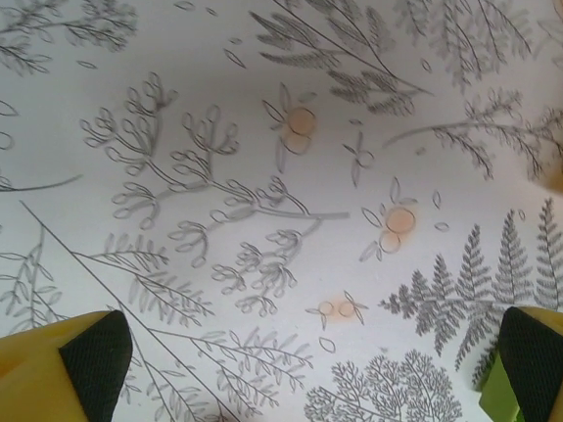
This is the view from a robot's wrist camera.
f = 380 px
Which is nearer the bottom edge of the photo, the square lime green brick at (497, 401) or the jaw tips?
The square lime green brick at (497, 401).
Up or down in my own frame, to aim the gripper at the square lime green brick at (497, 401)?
Down.
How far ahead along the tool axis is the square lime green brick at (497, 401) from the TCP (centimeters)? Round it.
4 centimeters.
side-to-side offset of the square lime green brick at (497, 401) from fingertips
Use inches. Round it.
3 inches right.
